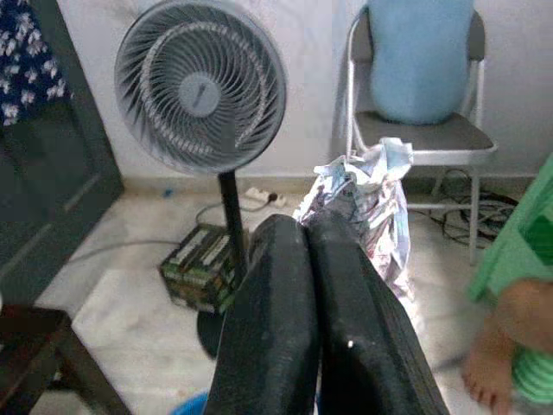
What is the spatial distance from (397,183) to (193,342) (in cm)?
92.6

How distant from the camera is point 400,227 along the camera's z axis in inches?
4.62

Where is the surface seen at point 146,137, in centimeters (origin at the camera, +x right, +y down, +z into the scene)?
(-19.9, -10.5, 54.3)

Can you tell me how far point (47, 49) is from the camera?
3.315ft

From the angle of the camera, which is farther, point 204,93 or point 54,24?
point 54,24

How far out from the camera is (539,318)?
0.523 m

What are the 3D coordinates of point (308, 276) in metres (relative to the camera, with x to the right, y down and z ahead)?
(0.006, 0.014, 0.068)

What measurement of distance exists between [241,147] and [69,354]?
0.400m

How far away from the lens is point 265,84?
52.8 centimetres

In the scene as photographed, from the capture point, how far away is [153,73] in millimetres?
513

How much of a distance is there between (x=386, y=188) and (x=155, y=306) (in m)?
1.030

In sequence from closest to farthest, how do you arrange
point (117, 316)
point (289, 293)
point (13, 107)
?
point (289, 293) < point (13, 107) < point (117, 316)

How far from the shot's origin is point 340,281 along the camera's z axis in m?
0.065

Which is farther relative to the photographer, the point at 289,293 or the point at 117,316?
the point at 117,316

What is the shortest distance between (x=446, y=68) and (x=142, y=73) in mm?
866

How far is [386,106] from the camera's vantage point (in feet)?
3.529

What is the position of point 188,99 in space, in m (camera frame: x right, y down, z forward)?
(-0.130, -0.158, 0.529)

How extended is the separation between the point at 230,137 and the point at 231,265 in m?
0.507

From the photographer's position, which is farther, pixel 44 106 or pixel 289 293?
pixel 44 106

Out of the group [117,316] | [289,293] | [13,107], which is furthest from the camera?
[117,316]

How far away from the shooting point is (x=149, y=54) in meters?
0.502

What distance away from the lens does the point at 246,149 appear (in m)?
0.556

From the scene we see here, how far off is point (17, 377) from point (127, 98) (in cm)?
38.8
